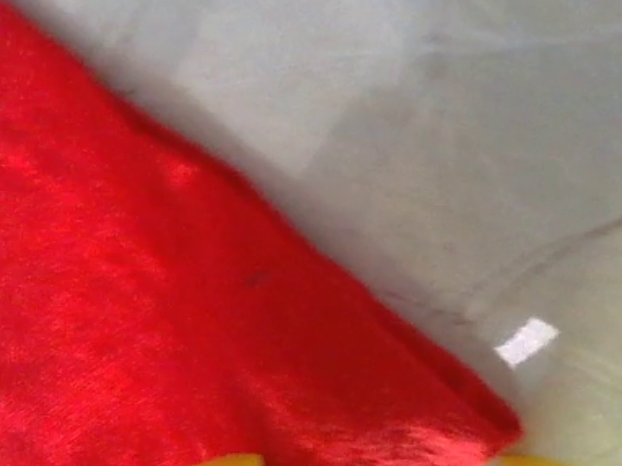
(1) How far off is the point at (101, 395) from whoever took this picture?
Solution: 10.8 cm
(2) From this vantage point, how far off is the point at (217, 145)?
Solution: 7.8 cm
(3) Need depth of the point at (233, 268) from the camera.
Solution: 8.5 cm
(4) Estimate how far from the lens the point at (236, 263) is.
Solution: 8.4 cm
